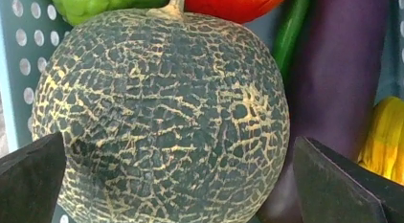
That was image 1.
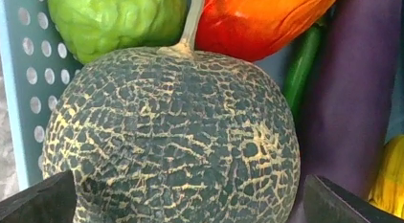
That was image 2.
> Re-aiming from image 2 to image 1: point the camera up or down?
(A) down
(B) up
A
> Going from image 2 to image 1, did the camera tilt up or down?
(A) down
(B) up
A
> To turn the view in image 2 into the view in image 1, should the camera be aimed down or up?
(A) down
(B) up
A
